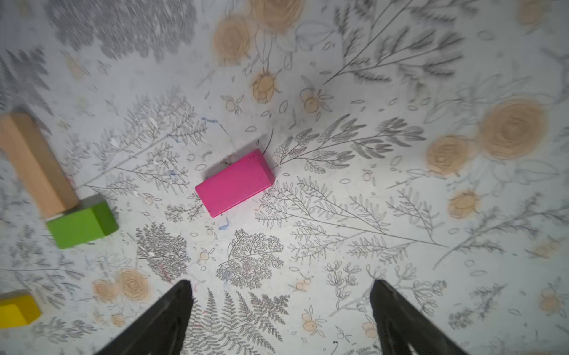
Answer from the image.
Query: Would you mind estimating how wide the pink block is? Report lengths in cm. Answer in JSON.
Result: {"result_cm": 2.8}
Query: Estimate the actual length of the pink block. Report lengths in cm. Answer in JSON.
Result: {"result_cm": 6.2}
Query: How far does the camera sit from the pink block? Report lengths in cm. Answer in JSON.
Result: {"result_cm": 15.8}
